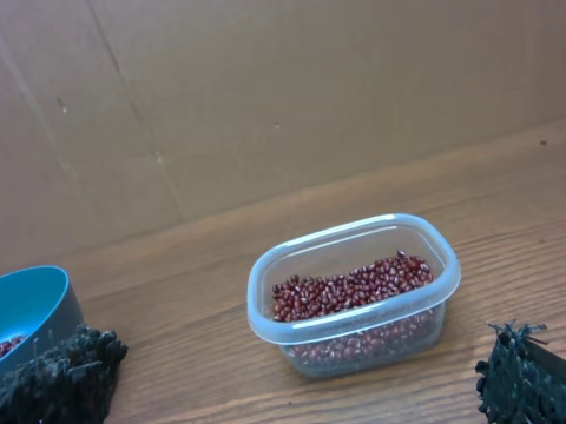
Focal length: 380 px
gripper advance to level with the blue bowl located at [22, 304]: 0.230 metres
required lateral move for the blue bowl: left
